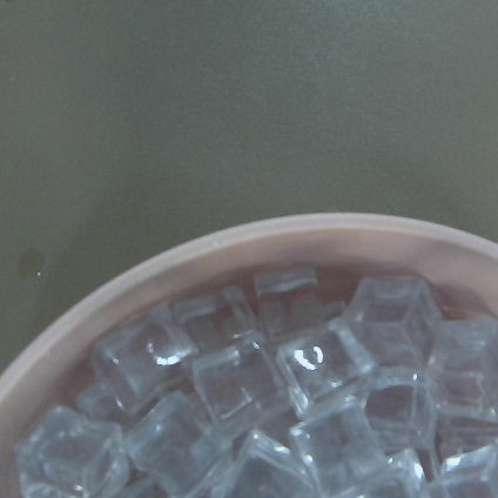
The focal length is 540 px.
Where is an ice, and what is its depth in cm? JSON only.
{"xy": [73, 469], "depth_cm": 15.4}
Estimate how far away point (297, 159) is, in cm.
22.8
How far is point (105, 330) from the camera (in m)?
0.15
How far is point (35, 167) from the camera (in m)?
0.22
